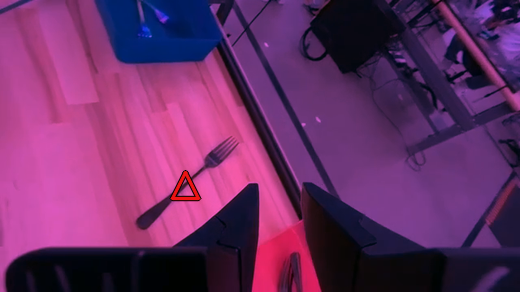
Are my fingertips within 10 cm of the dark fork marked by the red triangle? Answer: Nope.
